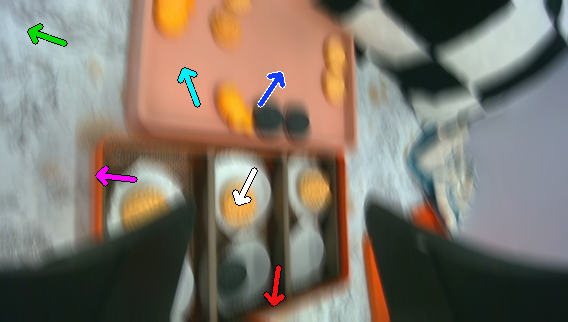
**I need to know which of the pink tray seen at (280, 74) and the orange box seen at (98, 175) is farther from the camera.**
the pink tray

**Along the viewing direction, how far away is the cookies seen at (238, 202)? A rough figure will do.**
around 0.37 metres

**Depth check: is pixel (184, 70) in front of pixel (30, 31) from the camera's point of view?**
nope

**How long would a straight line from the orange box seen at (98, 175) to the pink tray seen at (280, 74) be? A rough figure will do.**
around 0.27 metres

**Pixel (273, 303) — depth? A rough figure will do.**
around 0.35 metres

